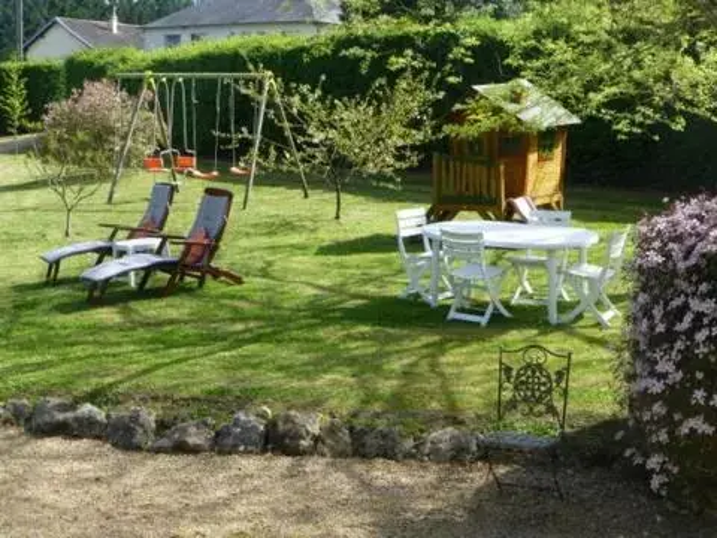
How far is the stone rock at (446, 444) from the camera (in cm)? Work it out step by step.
Edges: (420, 447), (478, 447)
Actual size ~ 32.1 cm
Apparent size = 478 - 420 = 58 px
Focal length ~ 1080 px
Distance from the camera = focal length * actual size / apparent size = 1080 * 32.1 / 58 = 597.7 cm
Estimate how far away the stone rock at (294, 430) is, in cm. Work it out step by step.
Edges: (267, 433), (319, 432)
Actual size ~ 29.9 cm
Apparent size = sqrt((319 - 267)**2 + (433 - 432)**2) = 52 px
Distance from the camera = focal length * actual size / apparent size = 1080 * 29.9 / 52 = 621.0 cm
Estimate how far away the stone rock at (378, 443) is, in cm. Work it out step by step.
Edges: (352, 441), (413, 445)
Actual size ~ 34.7 cm
Apparent size = sqrt((413 - 352)**2 + (445 - 441)**2) = 61 px
Distance from the camera = focal length * actual size / apparent size = 1080 * 34.7 / 61 = 614.4 cm
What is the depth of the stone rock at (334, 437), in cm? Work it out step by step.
Edges: (334, 418), (334, 457)
Actual size ~ 22.6 cm
Apparent size = 457 - 418 = 39 px
Distance from the camera = focal length * actual size / apparent size = 1080 * 22.6 / 39 = 625.8 cm
